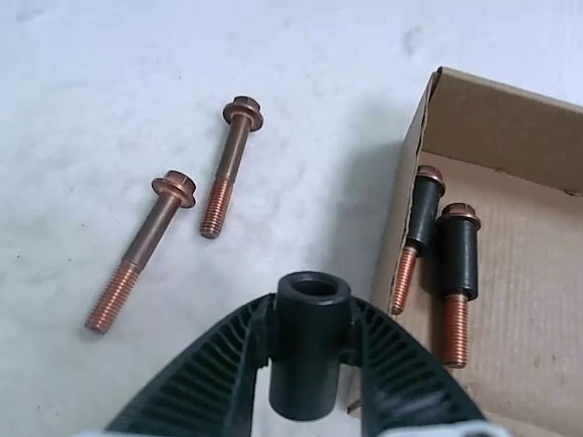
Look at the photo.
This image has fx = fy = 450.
Before I do anything, I need to know how wide the black sleeve is. About 2.1 cm
Looking at this picture, how long is the black sleeve? About 4.2 cm
Between the black sleeve and the cardboard box, which is at greater depth? The cardboard box
Can you measure the cardboard box at (523, 121) to the black sleeve at (310, 352)? About 16.3 cm
